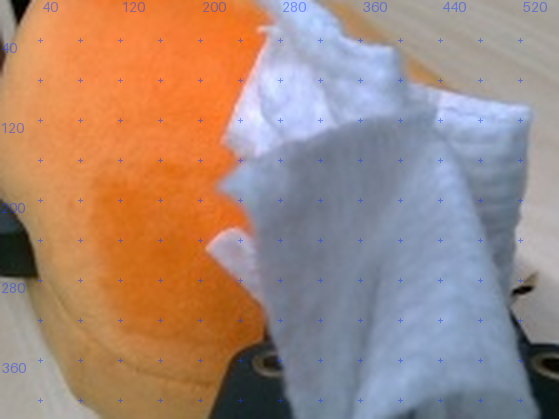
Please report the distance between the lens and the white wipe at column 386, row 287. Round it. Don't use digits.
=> Six centimetres
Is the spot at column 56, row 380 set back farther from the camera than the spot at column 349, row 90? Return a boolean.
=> True
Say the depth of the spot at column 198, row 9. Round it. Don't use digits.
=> Thirteen centimetres
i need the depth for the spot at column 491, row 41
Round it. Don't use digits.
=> Twenty-nine centimetres
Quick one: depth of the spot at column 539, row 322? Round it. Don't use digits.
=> Twenty centimetres
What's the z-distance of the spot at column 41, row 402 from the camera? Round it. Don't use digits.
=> Twenty-three centimetres
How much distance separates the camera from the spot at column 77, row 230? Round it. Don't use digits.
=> Thirteen centimetres
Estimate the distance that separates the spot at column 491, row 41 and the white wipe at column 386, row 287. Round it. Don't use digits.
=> Twenty-six centimetres
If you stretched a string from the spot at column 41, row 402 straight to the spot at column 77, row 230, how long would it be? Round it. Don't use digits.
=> Thirteen centimetres
